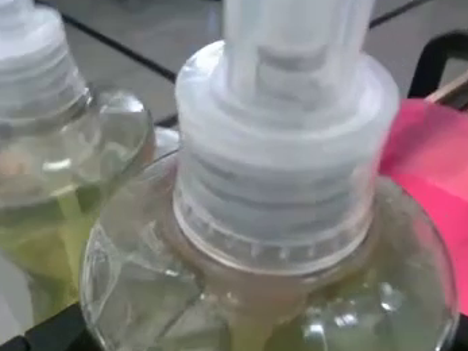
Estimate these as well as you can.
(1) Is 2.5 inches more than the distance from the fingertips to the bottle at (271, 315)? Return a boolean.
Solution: true
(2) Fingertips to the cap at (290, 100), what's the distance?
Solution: approximately 0.067 metres
